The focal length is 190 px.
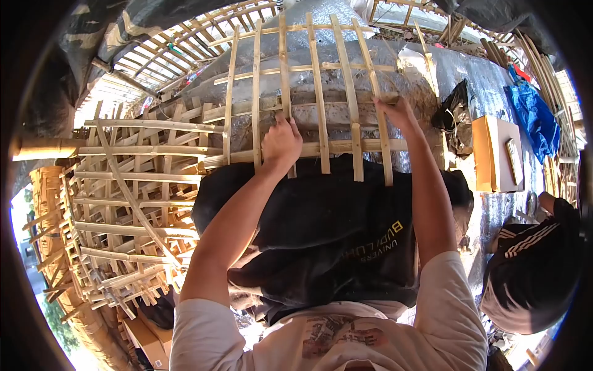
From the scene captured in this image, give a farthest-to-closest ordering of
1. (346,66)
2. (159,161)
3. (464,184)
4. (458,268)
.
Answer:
(159,161), (346,66), (464,184), (458,268)

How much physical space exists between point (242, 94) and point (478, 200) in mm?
893

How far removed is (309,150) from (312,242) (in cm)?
20.6

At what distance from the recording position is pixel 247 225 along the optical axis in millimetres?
341

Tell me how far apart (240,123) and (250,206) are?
32.6cm

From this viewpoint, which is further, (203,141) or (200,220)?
(203,141)

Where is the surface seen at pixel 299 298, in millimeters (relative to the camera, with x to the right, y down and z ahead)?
(-5, 205, 325)

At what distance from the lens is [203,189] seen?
0.381 m

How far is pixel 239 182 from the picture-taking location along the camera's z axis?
1.252 feet

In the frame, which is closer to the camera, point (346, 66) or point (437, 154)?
point (346, 66)

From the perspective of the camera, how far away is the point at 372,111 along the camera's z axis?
0.421 meters

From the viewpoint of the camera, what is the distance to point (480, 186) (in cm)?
45.8

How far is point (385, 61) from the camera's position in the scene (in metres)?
0.485

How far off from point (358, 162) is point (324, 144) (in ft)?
0.289

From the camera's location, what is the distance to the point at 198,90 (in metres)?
0.542

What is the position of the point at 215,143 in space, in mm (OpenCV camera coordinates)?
(-268, -151, 536)

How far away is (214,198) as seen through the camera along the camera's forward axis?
35.9 cm

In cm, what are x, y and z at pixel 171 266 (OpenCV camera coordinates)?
(-36.4, 20.9, 41.0)

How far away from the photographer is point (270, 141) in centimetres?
39.0

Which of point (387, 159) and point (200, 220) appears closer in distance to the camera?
point (200, 220)

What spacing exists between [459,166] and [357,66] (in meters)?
0.455

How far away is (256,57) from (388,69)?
36.3cm

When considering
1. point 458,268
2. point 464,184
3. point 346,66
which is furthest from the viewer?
point 346,66
